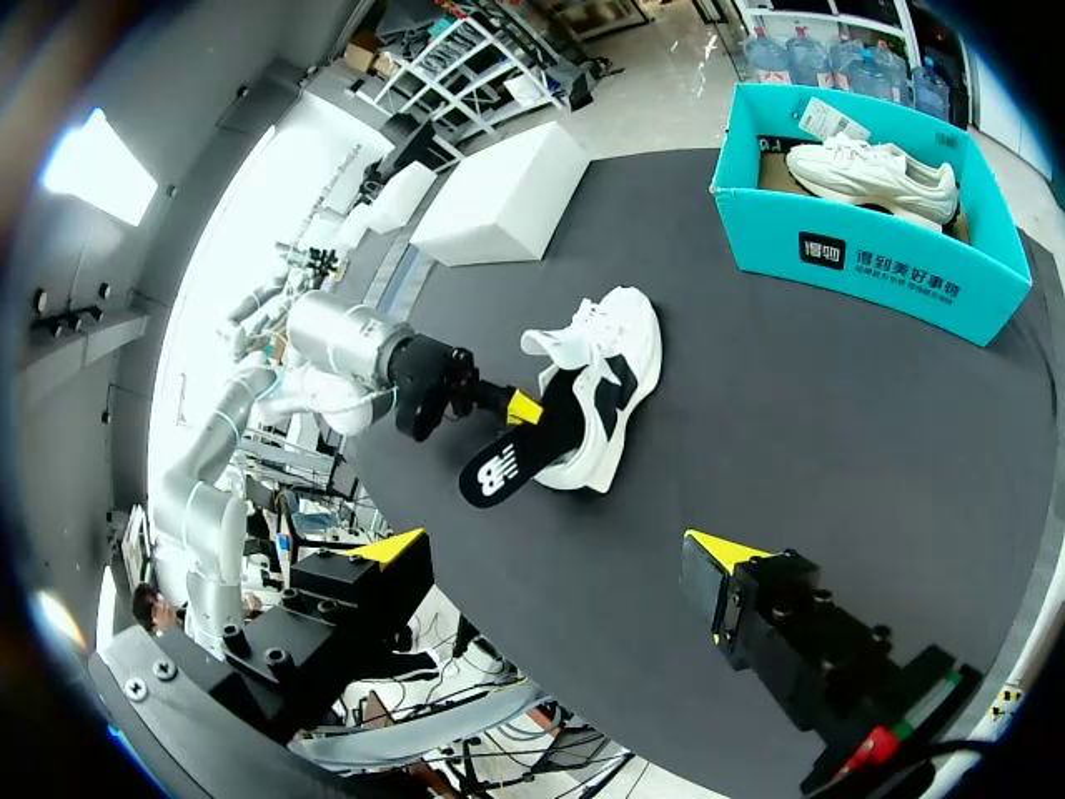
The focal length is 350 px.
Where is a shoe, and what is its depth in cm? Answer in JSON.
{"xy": [611, 340], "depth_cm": 42.6}
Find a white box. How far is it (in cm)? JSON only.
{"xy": [496, 212], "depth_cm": 55.2}
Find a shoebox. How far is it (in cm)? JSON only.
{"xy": [816, 253], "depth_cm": 29.0}
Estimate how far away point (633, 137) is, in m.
1.78
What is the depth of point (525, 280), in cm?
67.0
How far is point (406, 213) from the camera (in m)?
1.31
